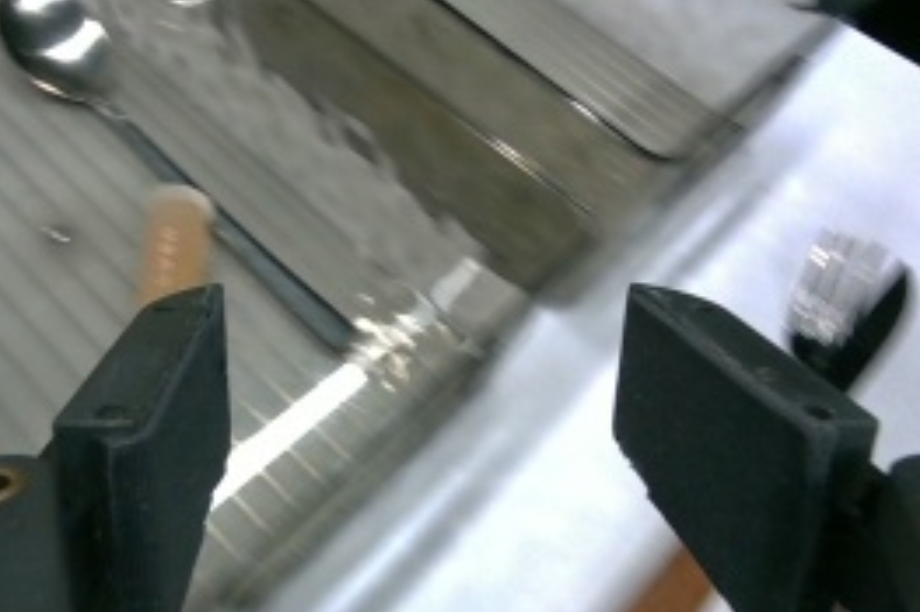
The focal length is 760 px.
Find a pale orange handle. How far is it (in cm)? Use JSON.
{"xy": [180, 208], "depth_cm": 23.6}
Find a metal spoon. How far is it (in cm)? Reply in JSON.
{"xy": [57, 40], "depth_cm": 27.0}
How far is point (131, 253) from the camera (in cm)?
24.5
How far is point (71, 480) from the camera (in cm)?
6.9
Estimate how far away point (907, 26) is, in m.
0.578
